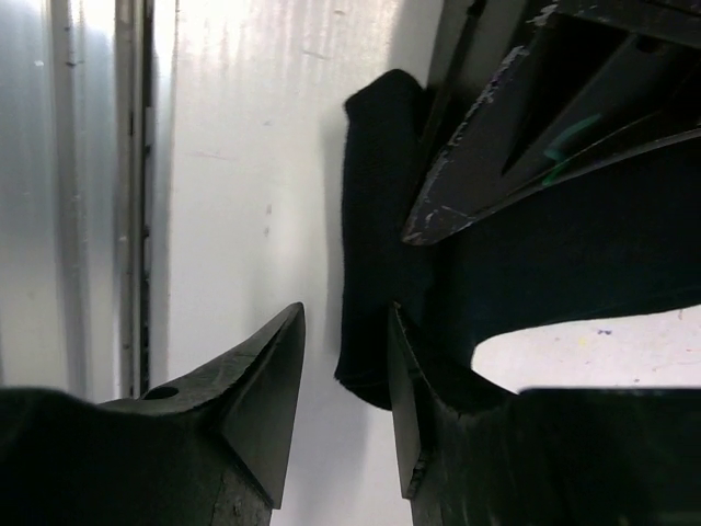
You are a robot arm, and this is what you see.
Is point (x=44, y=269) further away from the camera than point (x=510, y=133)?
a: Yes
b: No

a

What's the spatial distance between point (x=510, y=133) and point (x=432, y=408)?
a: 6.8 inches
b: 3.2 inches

b

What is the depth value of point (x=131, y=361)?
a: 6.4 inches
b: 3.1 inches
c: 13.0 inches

a

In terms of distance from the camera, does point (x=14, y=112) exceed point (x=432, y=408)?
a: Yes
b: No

a

